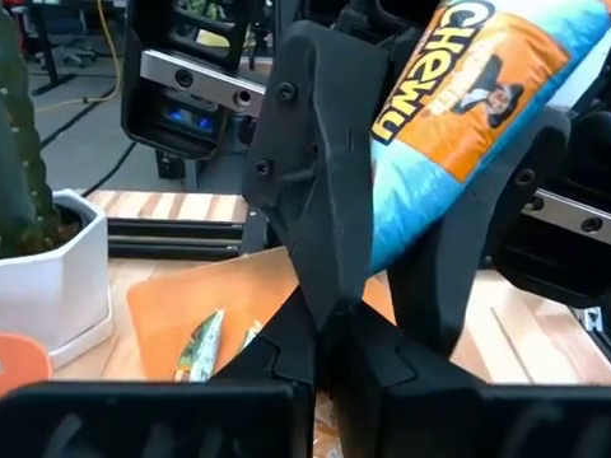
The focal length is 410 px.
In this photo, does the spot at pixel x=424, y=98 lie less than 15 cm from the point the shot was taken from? yes
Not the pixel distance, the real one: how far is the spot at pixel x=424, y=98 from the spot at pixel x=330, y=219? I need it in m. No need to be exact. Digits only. 0.03
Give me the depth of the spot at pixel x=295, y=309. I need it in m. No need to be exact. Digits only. 0.09
